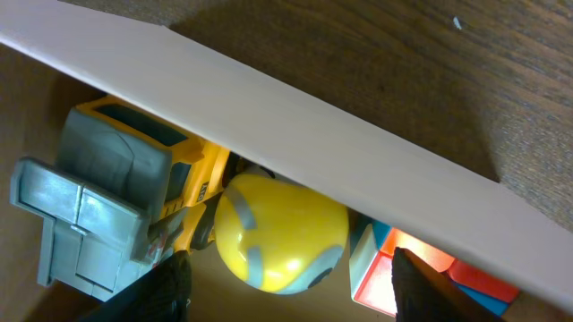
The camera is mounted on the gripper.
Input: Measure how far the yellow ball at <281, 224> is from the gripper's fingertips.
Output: 15 mm away.
